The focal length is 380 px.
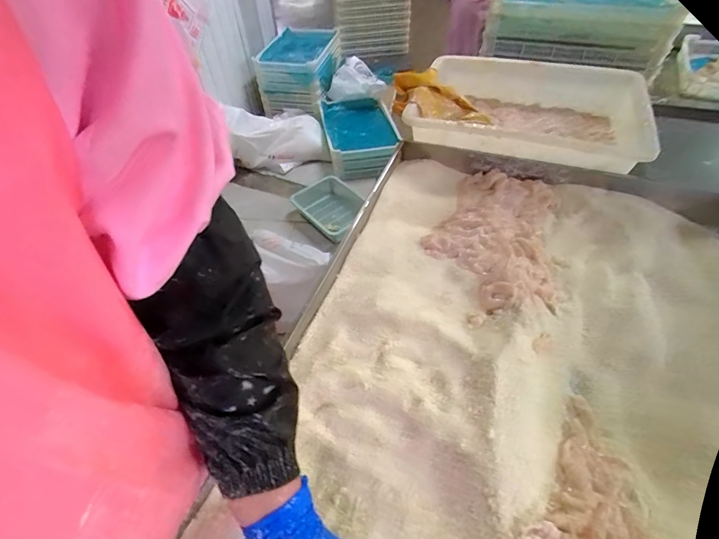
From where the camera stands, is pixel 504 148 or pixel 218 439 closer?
pixel 218 439

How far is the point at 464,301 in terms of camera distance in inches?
25.00

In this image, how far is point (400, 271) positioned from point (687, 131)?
0.879 m

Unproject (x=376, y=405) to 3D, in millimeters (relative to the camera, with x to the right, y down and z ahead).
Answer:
(22, 176, 494)

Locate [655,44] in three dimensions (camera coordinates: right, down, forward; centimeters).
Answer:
(100.4, -76.3, 129.9)

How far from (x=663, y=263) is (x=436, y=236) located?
39.5 cm

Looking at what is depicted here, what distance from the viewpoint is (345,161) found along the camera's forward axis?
6.829 feet

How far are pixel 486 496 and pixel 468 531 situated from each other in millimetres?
41

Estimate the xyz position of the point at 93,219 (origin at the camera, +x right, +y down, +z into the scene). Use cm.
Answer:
(-13.7, -2.6, 19.7)

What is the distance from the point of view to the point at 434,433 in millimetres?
470

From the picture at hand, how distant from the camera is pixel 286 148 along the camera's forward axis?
2188 millimetres

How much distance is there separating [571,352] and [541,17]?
1177 millimetres

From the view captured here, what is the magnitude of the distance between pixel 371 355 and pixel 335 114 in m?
2.054

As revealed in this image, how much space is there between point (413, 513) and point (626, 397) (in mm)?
334

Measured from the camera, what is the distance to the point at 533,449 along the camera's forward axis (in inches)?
18.36

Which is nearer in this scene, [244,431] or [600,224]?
[244,431]

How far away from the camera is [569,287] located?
647mm

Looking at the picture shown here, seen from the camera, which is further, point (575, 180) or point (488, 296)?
point (575, 180)

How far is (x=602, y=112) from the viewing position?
1.025 metres

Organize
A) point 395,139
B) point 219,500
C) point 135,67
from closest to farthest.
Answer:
point 135,67
point 219,500
point 395,139

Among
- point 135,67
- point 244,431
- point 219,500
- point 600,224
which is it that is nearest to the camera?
point 135,67

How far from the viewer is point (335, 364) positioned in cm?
53.0

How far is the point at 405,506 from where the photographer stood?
0.441 meters
